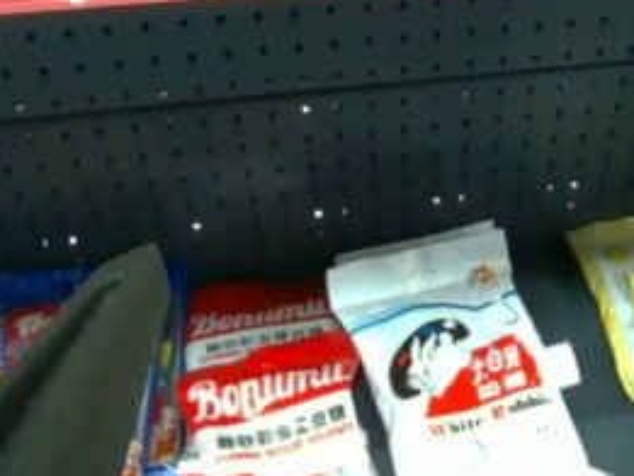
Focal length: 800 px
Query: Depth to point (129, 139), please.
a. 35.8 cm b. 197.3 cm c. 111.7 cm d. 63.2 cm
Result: d
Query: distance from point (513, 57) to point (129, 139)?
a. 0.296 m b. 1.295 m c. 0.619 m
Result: a
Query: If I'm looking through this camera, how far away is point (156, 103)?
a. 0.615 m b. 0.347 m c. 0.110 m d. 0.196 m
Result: a
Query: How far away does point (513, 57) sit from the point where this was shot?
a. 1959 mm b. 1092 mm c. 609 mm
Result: c
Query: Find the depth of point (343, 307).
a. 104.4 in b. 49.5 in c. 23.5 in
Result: c
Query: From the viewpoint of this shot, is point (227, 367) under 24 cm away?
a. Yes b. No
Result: b
